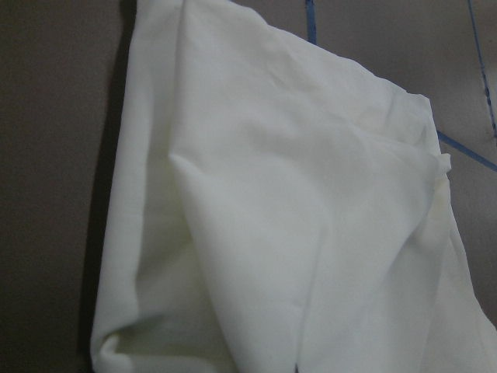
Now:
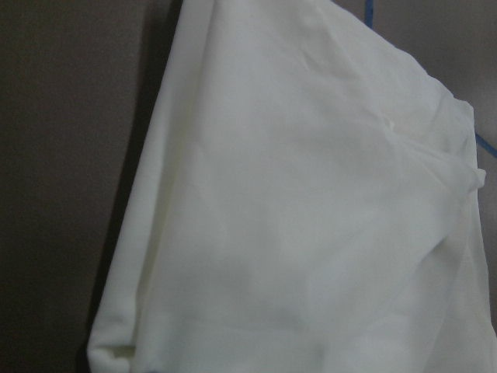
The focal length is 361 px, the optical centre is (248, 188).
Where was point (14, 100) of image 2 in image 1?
out of view
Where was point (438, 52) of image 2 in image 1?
[385, 54]
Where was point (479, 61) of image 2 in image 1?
[429, 58]
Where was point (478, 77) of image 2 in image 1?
[431, 72]
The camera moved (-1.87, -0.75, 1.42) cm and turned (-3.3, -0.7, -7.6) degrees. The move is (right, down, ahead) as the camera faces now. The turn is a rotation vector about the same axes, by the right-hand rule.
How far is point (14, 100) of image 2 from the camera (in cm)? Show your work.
Same point in image 1: out of view, so can't triangulate
Depth by eye: about 12.0 cm
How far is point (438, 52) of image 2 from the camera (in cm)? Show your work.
Same point in image 1: (385, 54)
Lens distortion: small
Without the rotation = (385, 54) rotated by (3.3, 0.7, 7.6) degrees = (412, 49)
Shift in x = 412 - 438 = -26 px
Pixels from centre = 412 - 248 = 164 px
Depth = (focal length * move right - pixels from centre * move ahead) / shift = (361 * (-1.87) - 164 * 1.42) / (-26) = (-675.07 - 232.88) / (-26) = -907.95 / (-26) = 34.9 cm
